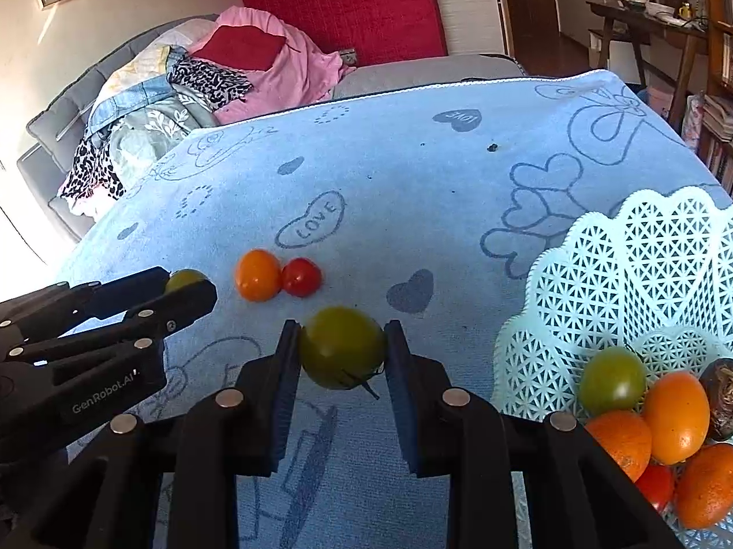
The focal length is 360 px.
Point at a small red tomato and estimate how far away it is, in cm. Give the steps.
Location: (300, 274)
Edges: (282, 277), (321, 277)
Span in the image = 321 - 282 = 39 px
Physical span ≈ 2.7 cm
Depth = focal length × physical span / span in the image = 360 × 2.7 / 39 = 24.9 cm
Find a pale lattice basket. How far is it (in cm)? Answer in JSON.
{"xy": [608, 290], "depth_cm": 15.2}
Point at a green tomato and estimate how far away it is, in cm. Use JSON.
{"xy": [341, 345], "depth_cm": 10.8}
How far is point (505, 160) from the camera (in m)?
0.308
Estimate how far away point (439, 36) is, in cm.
252.9
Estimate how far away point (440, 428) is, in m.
0.070
